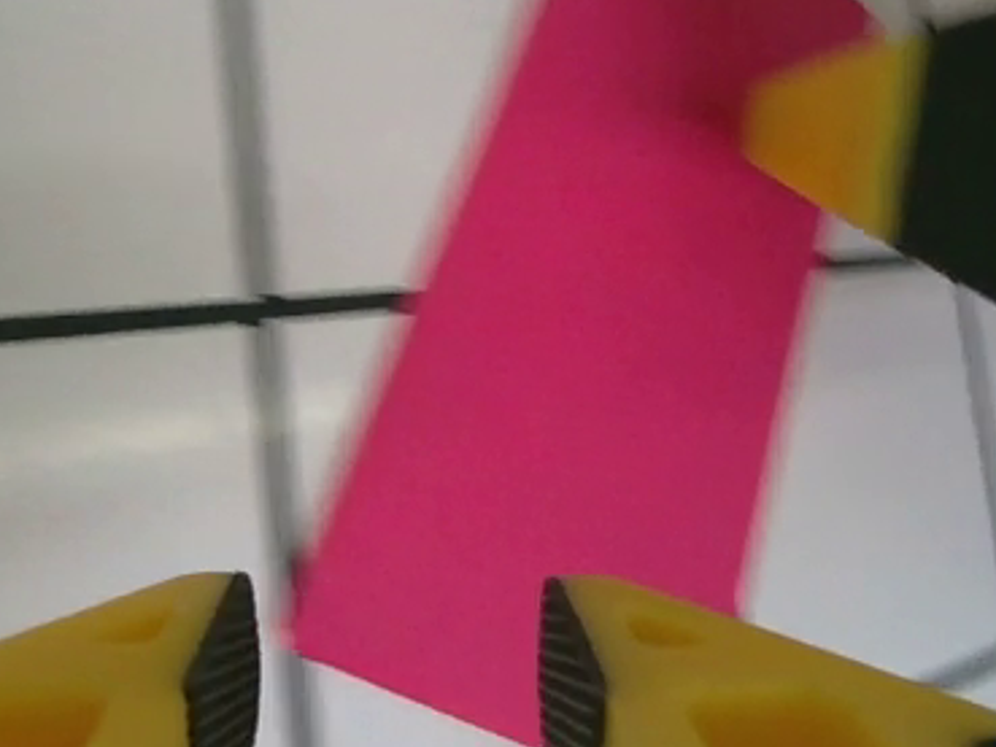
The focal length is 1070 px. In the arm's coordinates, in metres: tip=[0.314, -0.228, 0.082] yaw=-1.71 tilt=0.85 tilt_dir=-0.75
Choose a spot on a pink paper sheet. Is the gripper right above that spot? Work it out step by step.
Pink paper sheet: at (578, 397)
Where the gripper would land: (119, 557)
Gap right in the image ≈ 0.087 m
Gap up in the image ≈ 0.025 m
Image right, in the arm's axes = (cos(yaw), sin(yaw)) = (cos(-1.71), sin(-1.71)) = (-0.139, -0.990)
Image up, in the arm's axes = (-sin(yaw), cos(yaw)) = (0.990, -0.139)
Move = gap right × image right + gap up × image up = 0.087 × (-0.139, -0.990) + 0.025 × (0.990, -0.139) = (0.013, -0.090) m
Target = tip + move = (0.314, -0.228) + (0.013, -0.090) = (0.327, -0.318) m
Length of the move = √(0.013² + (-0.090)²) = 0.091 m
Lined up (within 0.02 m)? 0.091 ≥ 0.02, so no
